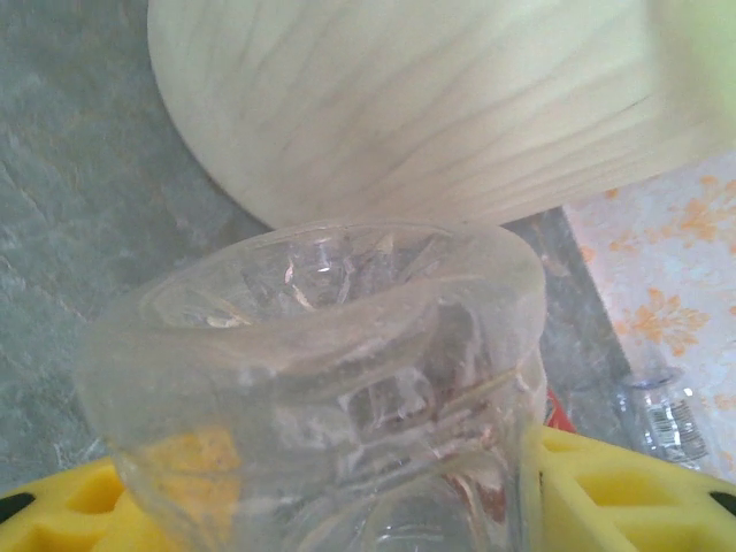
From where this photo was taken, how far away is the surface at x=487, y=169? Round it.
~0.14 metres
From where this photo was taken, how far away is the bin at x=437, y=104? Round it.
~0.12 metres
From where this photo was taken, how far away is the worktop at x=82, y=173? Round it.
~0.19 metres
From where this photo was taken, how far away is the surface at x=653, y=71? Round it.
~0.09 metres
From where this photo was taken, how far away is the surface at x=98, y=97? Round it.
~0.20 metres
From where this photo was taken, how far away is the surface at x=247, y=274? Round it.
~0.17 metres
